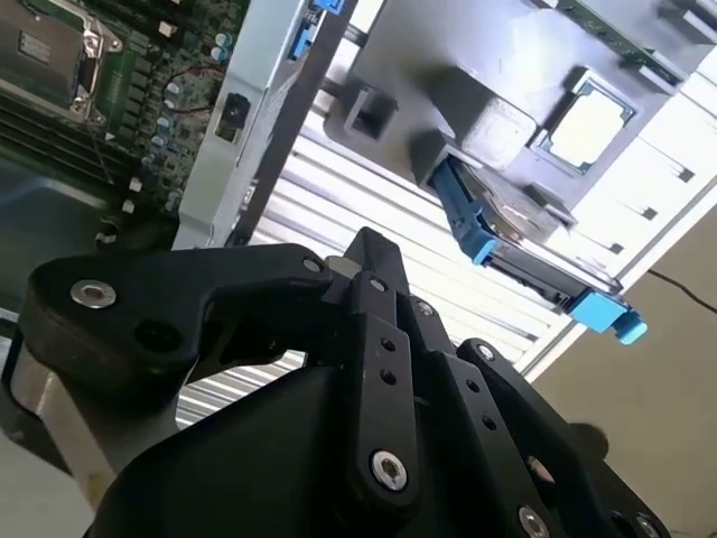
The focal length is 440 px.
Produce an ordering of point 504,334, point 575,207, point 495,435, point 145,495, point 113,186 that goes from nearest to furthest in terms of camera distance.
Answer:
point 145,495
point 495,435
point 113,186
point 575,207
point 504,334

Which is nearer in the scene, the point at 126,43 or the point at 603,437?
the point at 126,43

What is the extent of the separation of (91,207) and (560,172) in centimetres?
37.5

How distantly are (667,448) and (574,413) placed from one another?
50.8 centimetres

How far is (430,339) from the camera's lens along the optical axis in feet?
0.36

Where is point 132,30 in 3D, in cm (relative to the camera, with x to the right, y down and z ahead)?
(-14.9, -15.8, 29.1)

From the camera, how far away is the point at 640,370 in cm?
158.6

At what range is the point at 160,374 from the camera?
2.58 inches

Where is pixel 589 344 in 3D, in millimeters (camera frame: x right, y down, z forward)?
(802, 264, 1520)

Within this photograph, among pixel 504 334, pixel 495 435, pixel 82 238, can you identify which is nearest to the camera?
pixel 495 435

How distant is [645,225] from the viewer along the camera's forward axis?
0.39 metres

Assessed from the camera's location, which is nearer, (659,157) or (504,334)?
(659,157)

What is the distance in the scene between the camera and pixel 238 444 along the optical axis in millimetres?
63

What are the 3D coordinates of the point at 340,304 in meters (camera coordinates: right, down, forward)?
(-0.004, 0.009, 0.107)

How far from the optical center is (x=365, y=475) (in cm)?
6.0

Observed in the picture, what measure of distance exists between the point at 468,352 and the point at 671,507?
8.728ft

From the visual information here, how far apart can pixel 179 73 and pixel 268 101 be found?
0.16 metres

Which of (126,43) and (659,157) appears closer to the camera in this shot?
(126,43)

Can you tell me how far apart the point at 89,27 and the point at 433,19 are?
0.23 meters

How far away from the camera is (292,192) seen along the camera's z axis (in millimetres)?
375

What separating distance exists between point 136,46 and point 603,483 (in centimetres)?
34.7

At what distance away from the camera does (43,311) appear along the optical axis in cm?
6.5

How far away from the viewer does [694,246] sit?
1302mm
